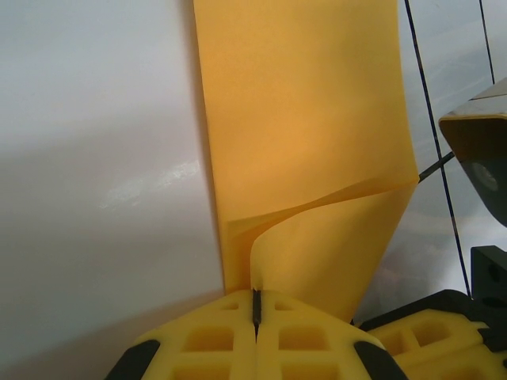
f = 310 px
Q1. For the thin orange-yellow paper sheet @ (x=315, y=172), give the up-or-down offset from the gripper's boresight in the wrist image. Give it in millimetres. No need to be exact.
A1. Moving 30 mm up aligns it.

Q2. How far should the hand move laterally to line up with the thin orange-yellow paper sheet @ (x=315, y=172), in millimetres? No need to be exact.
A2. Roughly 21 mm right.

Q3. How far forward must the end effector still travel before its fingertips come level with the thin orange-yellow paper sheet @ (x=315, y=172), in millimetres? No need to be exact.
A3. Roughly 33 mm ahead of the tips.

